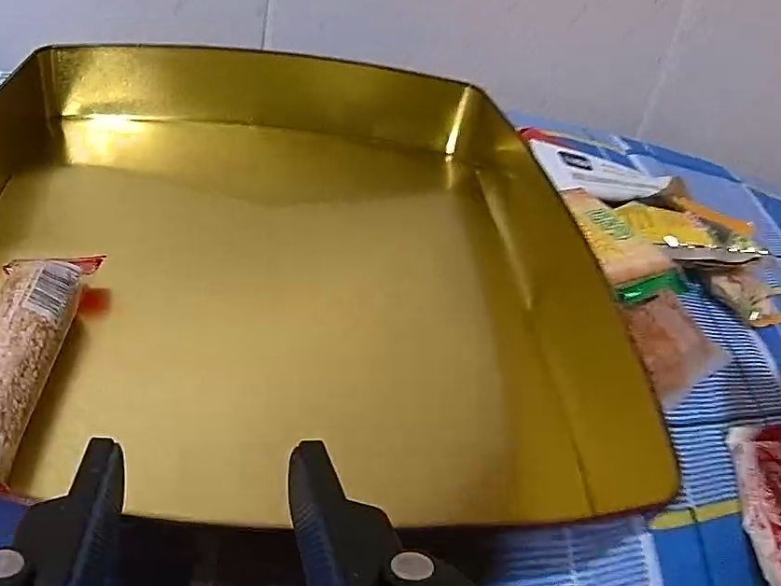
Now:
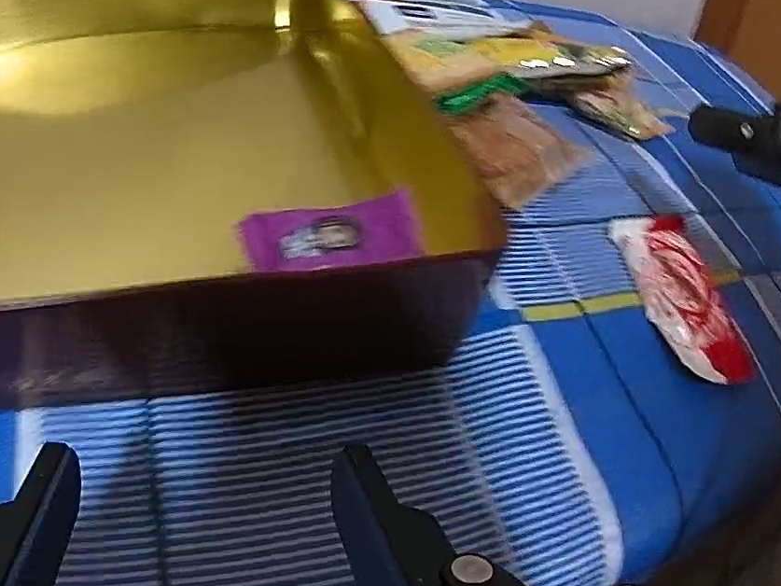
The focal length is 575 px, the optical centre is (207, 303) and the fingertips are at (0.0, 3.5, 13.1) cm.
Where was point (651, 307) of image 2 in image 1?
[748, 516]
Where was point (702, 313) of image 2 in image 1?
out of view
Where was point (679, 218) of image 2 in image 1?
out of view
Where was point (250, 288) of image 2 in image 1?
[431, 528]
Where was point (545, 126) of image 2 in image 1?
[691, 321]
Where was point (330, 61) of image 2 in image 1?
[500, 210]
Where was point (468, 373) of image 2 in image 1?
[600, 580]
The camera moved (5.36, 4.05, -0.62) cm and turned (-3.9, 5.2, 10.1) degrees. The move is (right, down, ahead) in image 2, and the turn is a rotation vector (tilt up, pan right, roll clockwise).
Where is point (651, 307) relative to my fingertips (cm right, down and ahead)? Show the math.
Same point in image 1: (748, 516)
Lens distortion: too large to triangulate
Estimated depth ≈ 19.1 cm
Right of the camera ≈ 18.9 cm
Down from the camera ≈ 0.2 cm
Offset = (right, down, depth) − fingertips = (18.9, 0.2, 19.1) − (0.0, 3.5, 13.1) = (18.9, -3.3, 6.0) cm
Would closing now pinch that exact spot? no
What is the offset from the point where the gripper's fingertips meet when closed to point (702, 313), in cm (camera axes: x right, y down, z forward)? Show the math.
Same point in image 1: out of view, so can't triangulate
Estimated depth ≈ 17.7 cm
Right of the camera ≈ 21.1 cm
Down from the camera ≈ 0.4 cm
Offset = (right, down, depth) − fingertips = (21.1, 0.4, 17.7) − (0.0, 3.5, 13.1) = (21.1, -3.1, 4.6) cm
Would closing now pinch that exact spot? no
